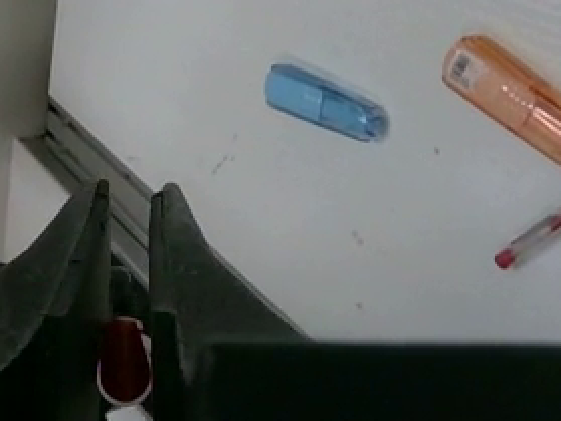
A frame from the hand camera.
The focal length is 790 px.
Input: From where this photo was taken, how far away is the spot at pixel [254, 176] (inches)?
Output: about 20.8 inches
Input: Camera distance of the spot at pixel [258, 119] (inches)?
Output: about 20.2 inches
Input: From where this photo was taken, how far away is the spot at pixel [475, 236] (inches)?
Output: about 16.1 inches
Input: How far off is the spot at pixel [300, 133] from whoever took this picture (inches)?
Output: about 19.2 inches
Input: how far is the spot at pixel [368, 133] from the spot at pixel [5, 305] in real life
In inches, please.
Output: about 14.2 inches
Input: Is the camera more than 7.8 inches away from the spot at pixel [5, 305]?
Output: no
